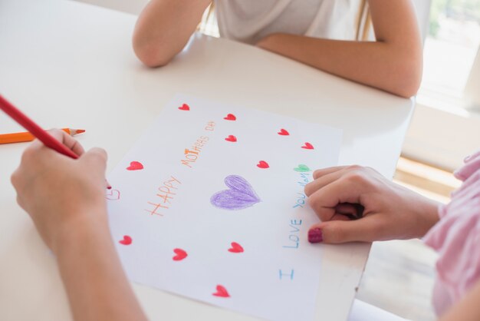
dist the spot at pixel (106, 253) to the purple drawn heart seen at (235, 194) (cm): 19
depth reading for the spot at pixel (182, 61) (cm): 115
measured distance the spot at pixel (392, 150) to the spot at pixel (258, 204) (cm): 22
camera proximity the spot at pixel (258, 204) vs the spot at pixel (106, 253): spot at pixel (106, 253)
